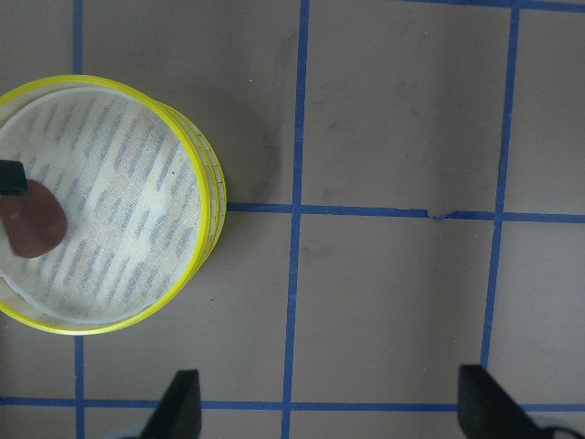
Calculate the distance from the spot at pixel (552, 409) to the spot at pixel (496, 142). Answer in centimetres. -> 33.5 centimetres
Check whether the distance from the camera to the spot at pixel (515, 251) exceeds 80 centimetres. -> no
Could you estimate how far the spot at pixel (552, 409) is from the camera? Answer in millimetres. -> 518 millimetres
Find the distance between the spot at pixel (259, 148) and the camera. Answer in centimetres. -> 46.8 centimetres
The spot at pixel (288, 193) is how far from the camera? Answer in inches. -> 18.7 inches
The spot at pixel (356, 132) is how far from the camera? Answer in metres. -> 0.470 metres
